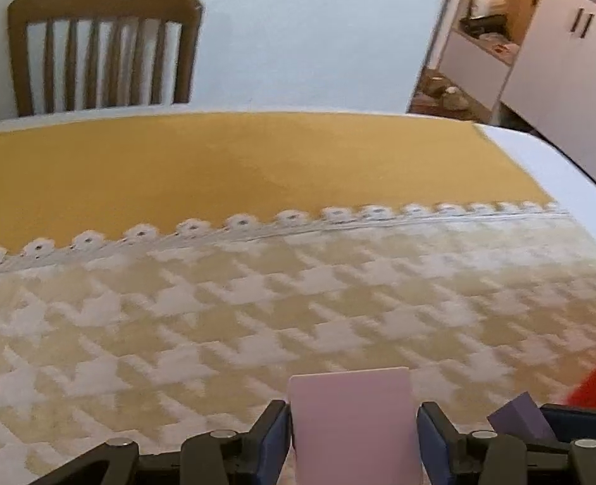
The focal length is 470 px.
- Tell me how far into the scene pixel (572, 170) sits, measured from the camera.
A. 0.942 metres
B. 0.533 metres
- B.
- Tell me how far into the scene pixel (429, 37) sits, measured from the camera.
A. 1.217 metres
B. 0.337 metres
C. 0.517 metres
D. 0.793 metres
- A.
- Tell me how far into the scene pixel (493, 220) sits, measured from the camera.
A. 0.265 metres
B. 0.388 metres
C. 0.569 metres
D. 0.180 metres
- B.
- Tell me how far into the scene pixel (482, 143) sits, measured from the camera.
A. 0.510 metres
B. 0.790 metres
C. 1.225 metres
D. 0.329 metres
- A.
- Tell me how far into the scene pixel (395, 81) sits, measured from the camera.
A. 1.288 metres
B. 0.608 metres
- A.
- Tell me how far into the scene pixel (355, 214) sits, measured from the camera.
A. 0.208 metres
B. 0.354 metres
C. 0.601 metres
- B.
